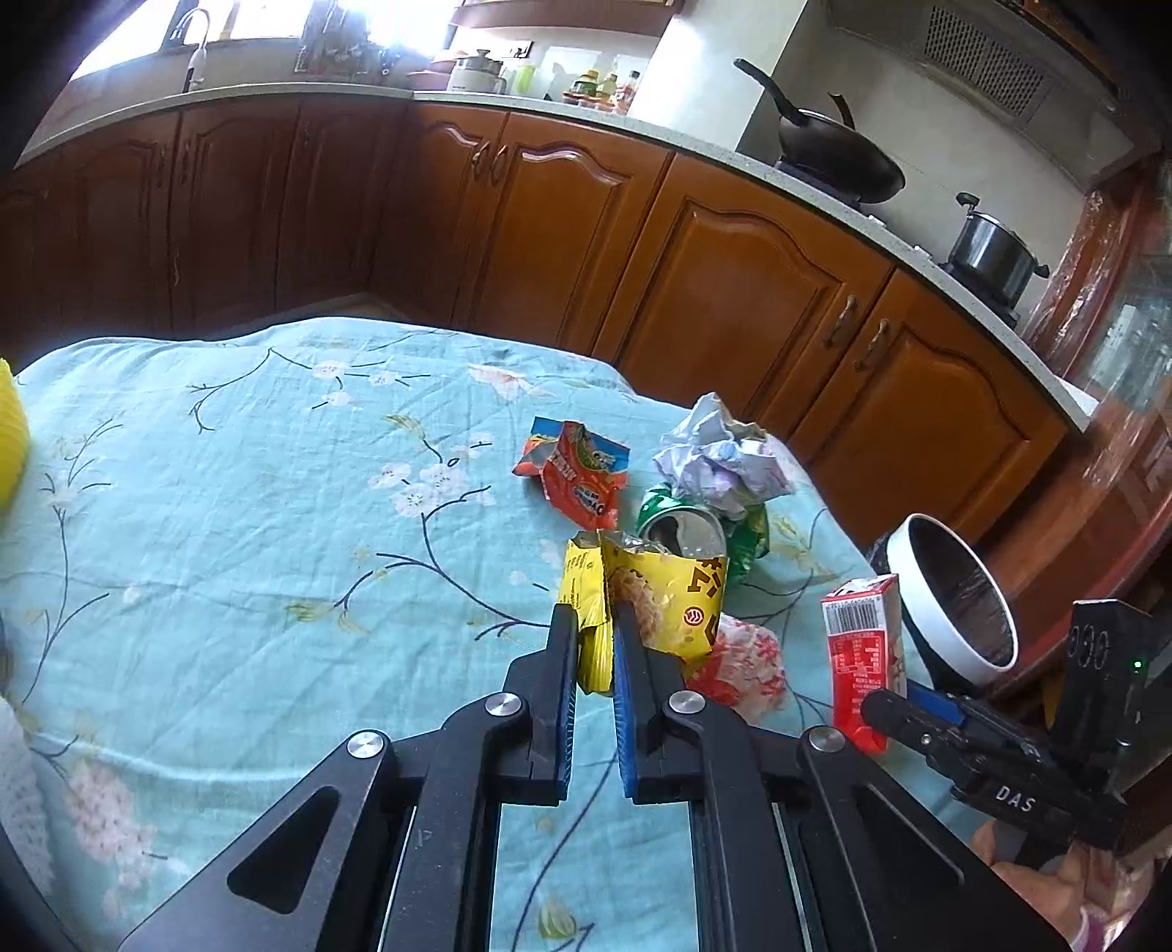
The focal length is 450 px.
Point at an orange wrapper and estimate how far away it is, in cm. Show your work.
Position in the image: (583, 477)
Edges: (522, 451), (619, 492)
Apparent span = sqrt((619 - 522)^2 + (492 - 451)^2) = 105 px
Real span: about 6.7 cm
Depth = focal length * real span / apparent span = 450 * 6.7 / 105 = 28.7 cm
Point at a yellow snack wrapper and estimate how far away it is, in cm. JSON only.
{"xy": [660, 594], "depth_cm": 12.5}
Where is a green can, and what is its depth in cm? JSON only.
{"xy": [685, 528], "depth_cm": 24.4}
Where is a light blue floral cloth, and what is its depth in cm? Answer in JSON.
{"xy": [257, 513], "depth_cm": 19.3}
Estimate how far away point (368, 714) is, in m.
0.152
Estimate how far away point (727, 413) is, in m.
0.254
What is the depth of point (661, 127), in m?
0.661
